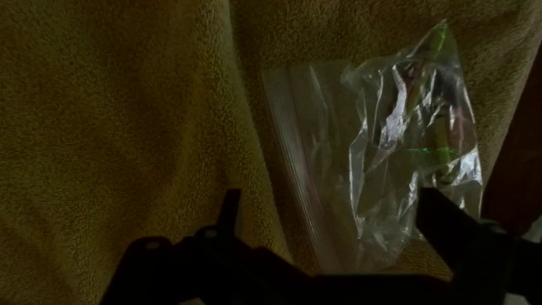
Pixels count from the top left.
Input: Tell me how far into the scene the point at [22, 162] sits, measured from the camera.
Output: 24.6 cm
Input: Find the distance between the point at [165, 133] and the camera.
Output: 24.1 cm
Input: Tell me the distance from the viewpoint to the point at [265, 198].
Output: 22.7 cm
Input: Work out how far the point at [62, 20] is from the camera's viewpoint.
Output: 22.6 cm
